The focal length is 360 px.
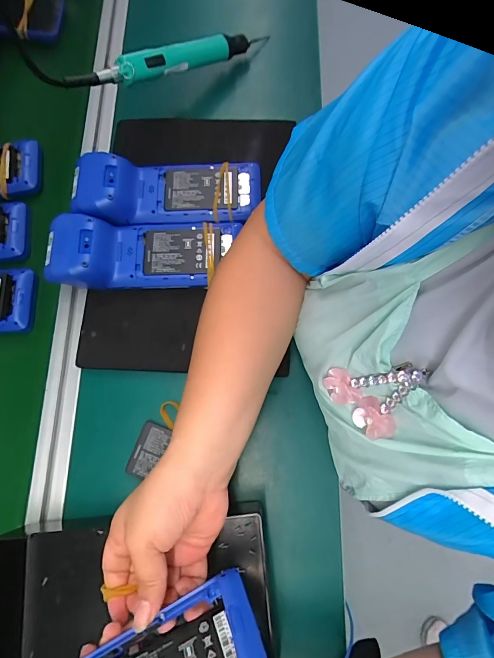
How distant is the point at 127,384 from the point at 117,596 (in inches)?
7.98

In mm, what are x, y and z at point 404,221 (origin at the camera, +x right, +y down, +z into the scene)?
(92, -63, 211)

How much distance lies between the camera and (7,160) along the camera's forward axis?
1.593 ft

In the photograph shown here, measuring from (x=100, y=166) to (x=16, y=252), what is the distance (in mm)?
157

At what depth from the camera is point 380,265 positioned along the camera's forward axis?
24.2cm

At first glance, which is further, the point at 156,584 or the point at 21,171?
the point at 21,171

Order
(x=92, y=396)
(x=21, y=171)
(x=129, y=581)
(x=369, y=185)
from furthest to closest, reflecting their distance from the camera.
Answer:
(x=21, y=171)
(x=92, y=396)
(x=129, y=581)
(x=369, y=185)

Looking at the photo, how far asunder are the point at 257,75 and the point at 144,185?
0.955 feet

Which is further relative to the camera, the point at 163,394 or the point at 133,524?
the point at 163,394

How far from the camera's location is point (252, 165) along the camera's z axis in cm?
45.4

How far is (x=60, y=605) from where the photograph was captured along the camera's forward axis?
365 mm

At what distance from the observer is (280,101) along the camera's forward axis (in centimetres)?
62.9

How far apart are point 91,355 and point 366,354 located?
0.309 meters

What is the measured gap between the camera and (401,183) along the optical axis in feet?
0.727

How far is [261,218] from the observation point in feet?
1.121

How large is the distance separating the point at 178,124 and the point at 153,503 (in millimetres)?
476

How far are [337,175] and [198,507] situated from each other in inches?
10.60

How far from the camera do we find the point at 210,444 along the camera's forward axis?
0.935 ft

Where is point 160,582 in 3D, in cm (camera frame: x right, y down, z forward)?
(-6.3, 18.6, 26.4)

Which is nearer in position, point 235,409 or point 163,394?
point 235,409

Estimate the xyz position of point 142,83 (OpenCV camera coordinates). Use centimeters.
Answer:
(-13.1, -30.7, 45.1)

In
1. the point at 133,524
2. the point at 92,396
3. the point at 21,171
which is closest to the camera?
the point at 133,524

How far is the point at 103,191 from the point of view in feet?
1.355
